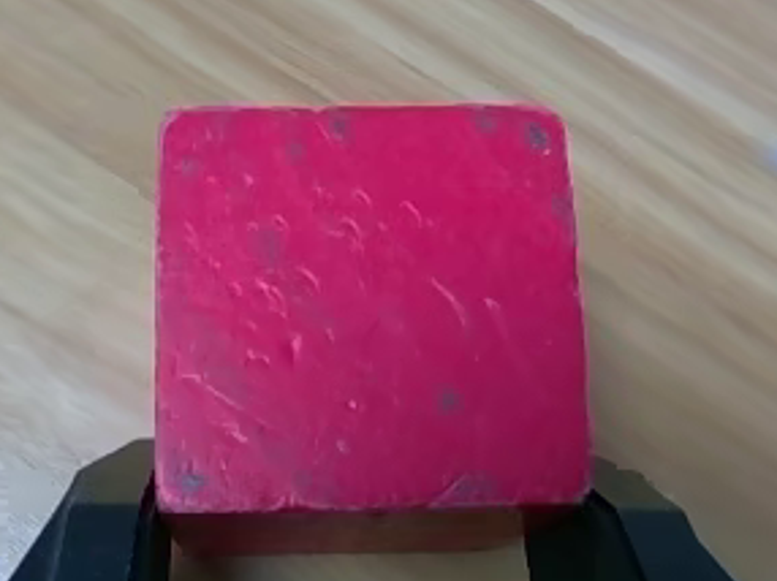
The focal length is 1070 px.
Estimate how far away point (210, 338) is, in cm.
9.8
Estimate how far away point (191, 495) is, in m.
0.095
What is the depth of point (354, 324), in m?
0.098
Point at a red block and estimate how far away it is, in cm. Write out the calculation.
Pixel: (373, 378)
Opposite edges: (160, 331), (583, 326)
Size in pixels = √((583 − 160)² + (331 − 326)²) = 423 px
Actual size ≈ 3.9 cm
Distance from the camera = focal length × actual size ÷ size in pixels = 1070 × 3.9 ÷ 423 = 9.9 cm
